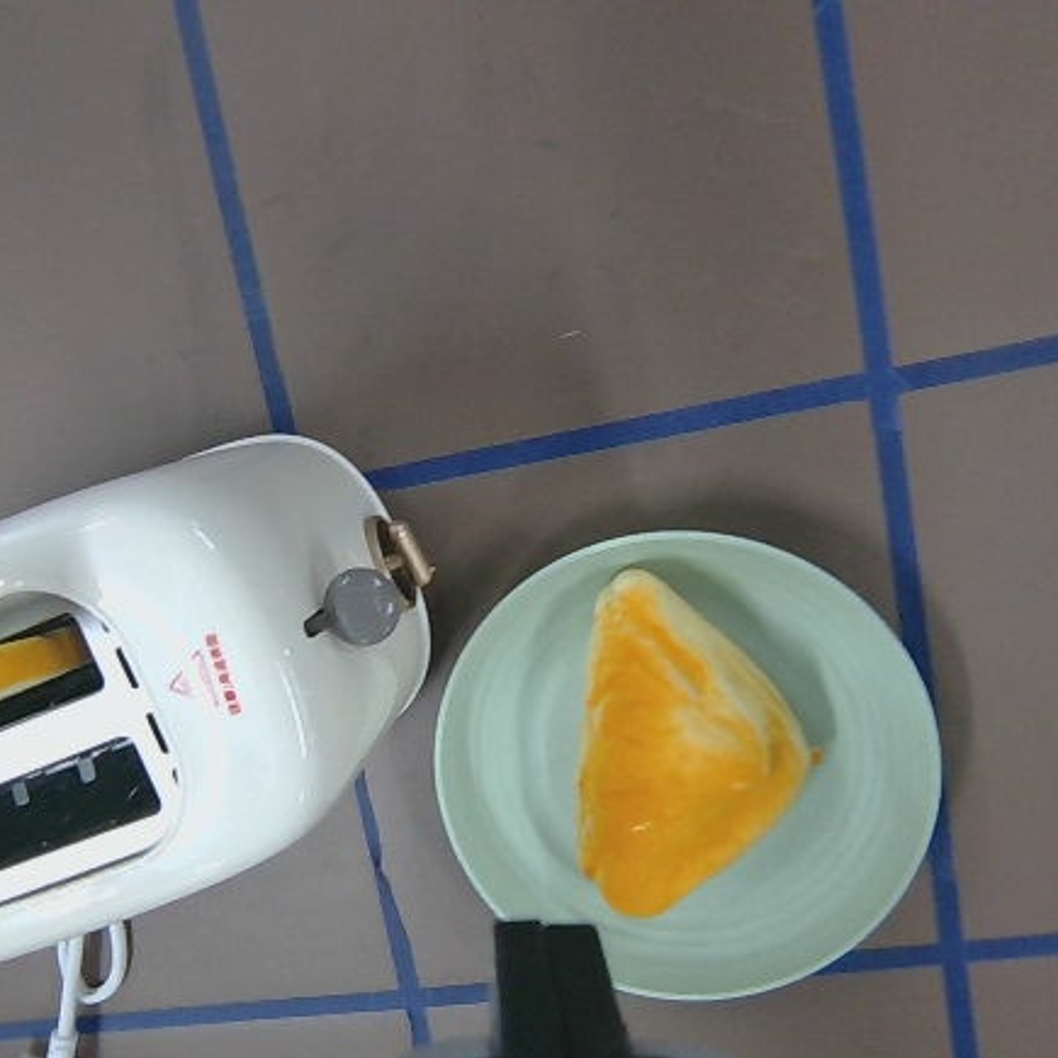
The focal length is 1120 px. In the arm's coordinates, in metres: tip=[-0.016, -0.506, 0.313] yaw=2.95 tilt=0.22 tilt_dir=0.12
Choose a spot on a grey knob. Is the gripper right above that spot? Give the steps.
Grey knob: at (361, 609)
Where the gripper would land: (645, 619)
Offset right in the image ≈ -0.081 m
Offset up in the image ≈ 0.022 m
Image right, in the arm's axes = (cos(yaw), sin(yaw)) = (cos(2.95), sin(2.95)) = (-0.982, 0.190)
Image up, in the arm's axes = (-sin(yaw), cos(yaw)) = (-0.190, -0.982)
Move = offset right · image right + offset up · image up = -0.081 · (-0.982, 0.190) + 0.022 · (-0.190, -0.982) = (0.075, -0.037) m
Goal = tip + move = (-0.016, -0.506) + (0.075, -0.037) = (0.059, -0.543) m
Length of the move = √(0.075² + (-0.037)²) = 0.084 m
Lined up (within 0.02 m)? 0.084 ≥ 0.02, so no
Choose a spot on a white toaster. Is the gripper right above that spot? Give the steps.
White toaster: at (144, 777)
Where the gripper would land: (645, 619)
Offset right in the image ≈ -0.145 m
Offset up in the image ≈ -0.028 m
Image right, in the arm's axes = (cos(yaw), sin(yaw)) = (cos(2.95), sin(2.95)) = (-0.982, 0.190)
Image up, in the arm's axes = (-sin(yaw), cos(yaw)) = (-0.190, -0.982)
Move = offset right · image right + offset up · image up = -0.145 · (-0.982, 0.190) + (-0.028) · (-0.190, -0.982) = (0.148, 0.000) m
Goal = tip + move = (-0.016, -0.506) + (0.148, 0.000) = (0.132, -0.506) m
Length of the move = √(0.148² + 0.000²) = 0.148 m
Lined up (within 0.02 m)? 0.148 ≥ 0.02, so no
